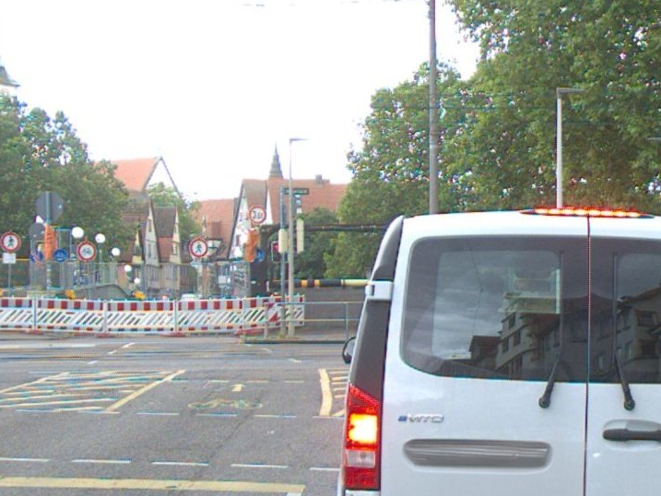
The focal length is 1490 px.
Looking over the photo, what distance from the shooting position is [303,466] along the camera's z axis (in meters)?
13.4

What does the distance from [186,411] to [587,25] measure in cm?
2690

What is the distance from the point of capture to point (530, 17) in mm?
45078

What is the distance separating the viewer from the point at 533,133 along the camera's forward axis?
148 ft

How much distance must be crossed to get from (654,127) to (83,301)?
59.4 feet

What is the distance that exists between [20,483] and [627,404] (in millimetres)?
7680

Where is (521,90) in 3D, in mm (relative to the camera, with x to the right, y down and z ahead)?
(5794, -4578, 45231)

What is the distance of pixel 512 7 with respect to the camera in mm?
44793

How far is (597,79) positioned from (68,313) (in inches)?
692

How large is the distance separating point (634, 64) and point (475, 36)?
18.1 feet

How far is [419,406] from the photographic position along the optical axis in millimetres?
5394

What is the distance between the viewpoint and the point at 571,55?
4421cm

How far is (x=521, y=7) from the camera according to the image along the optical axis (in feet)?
146

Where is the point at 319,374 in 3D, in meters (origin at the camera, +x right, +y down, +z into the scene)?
(-0.18, 2.07, 25.70)

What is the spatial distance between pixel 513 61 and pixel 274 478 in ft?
106

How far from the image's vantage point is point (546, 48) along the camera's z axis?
51.5 m

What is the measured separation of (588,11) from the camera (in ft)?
137

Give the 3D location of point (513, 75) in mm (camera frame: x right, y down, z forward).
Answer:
(5370, -4859, 43828)
